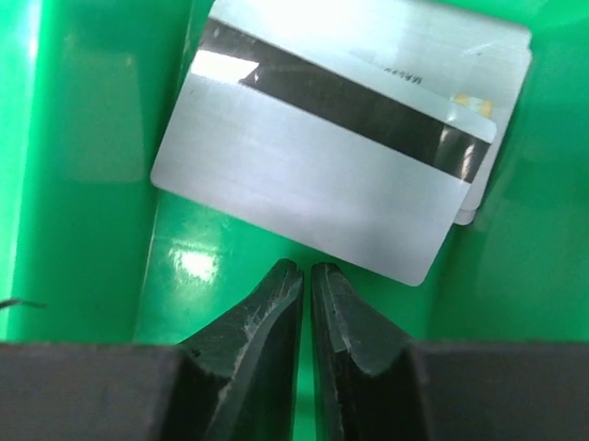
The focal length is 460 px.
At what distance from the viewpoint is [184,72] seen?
0.132 metres

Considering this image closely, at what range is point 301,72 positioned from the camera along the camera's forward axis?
0.122m

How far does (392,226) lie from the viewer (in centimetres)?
13.3

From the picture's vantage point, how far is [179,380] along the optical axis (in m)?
0.036

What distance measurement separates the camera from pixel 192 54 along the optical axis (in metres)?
0.131

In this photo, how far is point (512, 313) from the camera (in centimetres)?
11.5

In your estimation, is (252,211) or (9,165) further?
(252,211)

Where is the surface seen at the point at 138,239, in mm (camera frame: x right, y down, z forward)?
(-44, 5, 133)

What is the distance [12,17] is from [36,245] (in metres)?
0.036

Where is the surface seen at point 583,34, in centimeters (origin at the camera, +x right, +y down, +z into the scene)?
(6.8, -4.4, 10.4)

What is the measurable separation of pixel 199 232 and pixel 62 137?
7.1 centimetres

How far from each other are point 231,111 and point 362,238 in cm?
5.1

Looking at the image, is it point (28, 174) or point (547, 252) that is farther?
point (547, 252)

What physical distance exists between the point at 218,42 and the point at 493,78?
2.97 inches

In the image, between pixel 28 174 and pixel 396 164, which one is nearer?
pixel 28 174

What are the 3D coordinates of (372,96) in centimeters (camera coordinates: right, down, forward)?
(2.1, -3.4, 12.4)

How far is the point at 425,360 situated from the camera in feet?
0.107

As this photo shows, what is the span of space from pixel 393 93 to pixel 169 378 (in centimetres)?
10.8

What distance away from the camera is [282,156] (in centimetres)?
12.7

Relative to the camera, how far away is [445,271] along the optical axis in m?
0.152

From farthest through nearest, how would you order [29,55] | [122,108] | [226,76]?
[226,76]
[122,108]
[29,55]

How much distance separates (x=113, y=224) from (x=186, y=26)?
5.9 cm

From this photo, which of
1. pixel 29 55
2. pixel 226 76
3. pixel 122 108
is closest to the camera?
pixel 29 55
